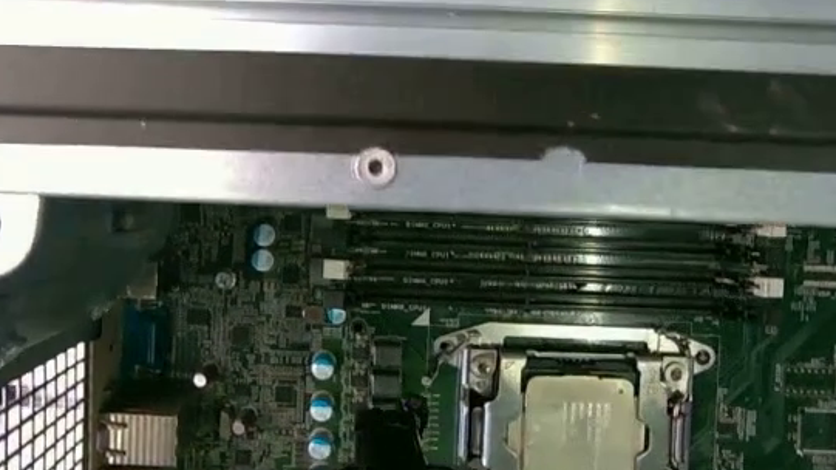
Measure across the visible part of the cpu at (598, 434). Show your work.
Real span ≈ 4.4 cm
Edges: (522, 426), (641, 440)
Span in the image = √((641 - 522)² + (440 - 426)²) = 120 px
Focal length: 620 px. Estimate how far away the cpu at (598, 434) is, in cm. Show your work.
Depth = focal length · real span / span in the image = 620 · 4.4 / 120 = 22.7 cm
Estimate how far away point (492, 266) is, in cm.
22.3
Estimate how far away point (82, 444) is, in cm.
19.0
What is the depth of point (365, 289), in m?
0.22
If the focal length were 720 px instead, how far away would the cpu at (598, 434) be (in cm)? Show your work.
Depth = focal length · real span / span in the image = 720 · 4.4 / 120 = 26.4 cm
